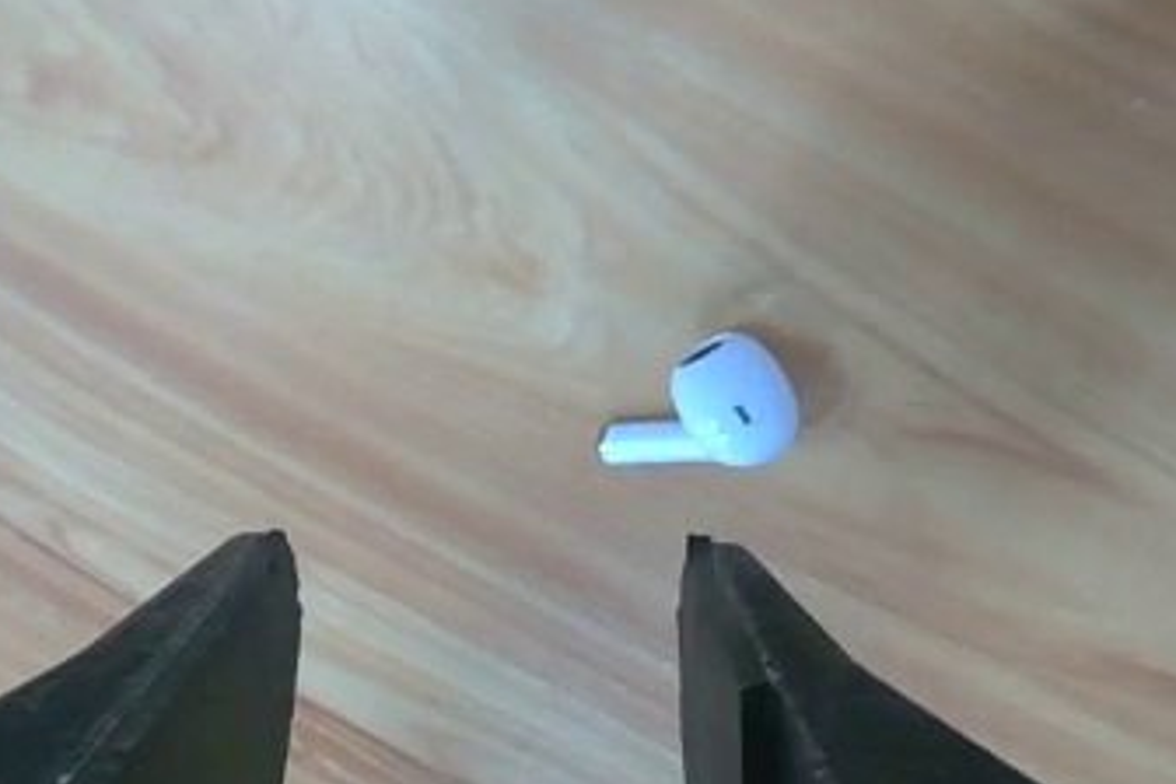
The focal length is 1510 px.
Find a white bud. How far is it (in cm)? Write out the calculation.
Pixel: (722, 407)
Opposite edges: (700, 344), (700, 463)
Size in pixels = 463 − 344 = 119 px
Real size ≈ 1.7 cm
Depth = focal length × real size ÷ size in pixels = 1510 × 1.7 ÷ 119 = 21.6 cm
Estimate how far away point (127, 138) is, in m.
0.22
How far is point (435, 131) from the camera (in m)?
0.21
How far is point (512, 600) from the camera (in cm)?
24.6
